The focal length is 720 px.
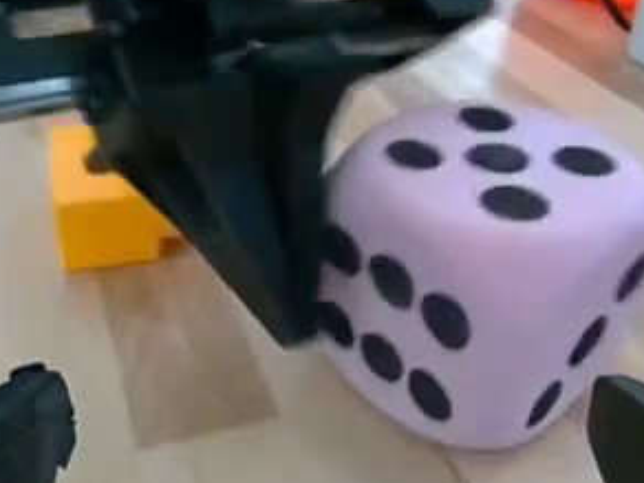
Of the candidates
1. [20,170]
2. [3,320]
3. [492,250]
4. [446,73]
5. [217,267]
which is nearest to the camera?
[492,250]

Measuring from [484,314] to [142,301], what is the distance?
13.7 centimetres

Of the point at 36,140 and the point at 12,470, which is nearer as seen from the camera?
the point at 12,470

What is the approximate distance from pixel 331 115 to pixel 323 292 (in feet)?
0.174

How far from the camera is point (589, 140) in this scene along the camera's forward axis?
0.215m

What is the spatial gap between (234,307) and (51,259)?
0.263 feet

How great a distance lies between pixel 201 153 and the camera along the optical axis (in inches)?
7.08

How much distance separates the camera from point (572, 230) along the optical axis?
182 millimetres

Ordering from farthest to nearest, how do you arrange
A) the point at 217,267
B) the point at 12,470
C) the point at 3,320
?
the point at 3,320
the point at 217,267
the point at 12,470

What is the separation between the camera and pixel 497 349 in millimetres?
187

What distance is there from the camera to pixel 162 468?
0.207m

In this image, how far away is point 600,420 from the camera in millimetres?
107

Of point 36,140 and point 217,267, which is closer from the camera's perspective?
point 217,267

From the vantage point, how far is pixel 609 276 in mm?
193

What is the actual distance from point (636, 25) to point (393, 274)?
1.162ft

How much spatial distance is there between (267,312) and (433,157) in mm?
63

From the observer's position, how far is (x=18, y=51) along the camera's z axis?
152 millimetres

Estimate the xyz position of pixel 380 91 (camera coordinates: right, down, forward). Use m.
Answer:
(0.032, -0.086, 0.423)

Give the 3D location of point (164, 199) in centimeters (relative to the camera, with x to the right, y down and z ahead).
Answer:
(-4.6, -1.2, 20.7)

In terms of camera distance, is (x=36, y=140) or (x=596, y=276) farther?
(x=36, y=140)

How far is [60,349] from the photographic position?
9.59 inches

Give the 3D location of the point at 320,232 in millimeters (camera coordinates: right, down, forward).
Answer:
(-1, -2, 202)

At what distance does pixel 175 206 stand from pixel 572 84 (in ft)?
1.035
